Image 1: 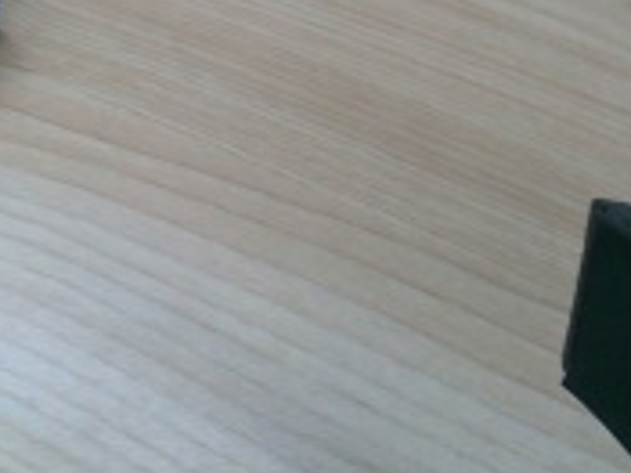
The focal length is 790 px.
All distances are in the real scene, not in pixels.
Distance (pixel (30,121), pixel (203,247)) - 58 mm
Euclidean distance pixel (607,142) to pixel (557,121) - 12 mm
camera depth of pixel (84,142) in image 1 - 187 mm
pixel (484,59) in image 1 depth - 211 mm
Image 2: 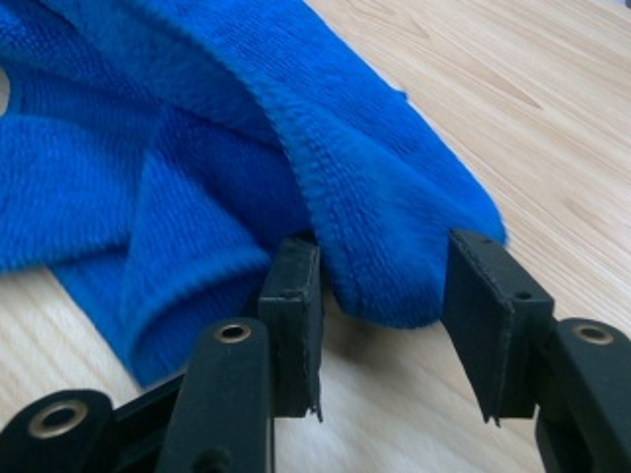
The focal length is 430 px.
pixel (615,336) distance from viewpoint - 63 mm
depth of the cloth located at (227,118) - 122 mm
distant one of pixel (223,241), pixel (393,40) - Pixel (393,40)
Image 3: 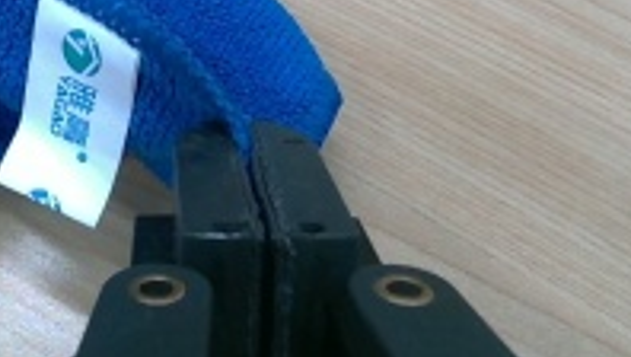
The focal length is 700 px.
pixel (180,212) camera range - 80 mm
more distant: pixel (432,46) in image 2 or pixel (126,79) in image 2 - Pixel (432,46) in image 2
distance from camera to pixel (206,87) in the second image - 111 mm
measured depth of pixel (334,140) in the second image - 93 mm
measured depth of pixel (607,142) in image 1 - 199 mm
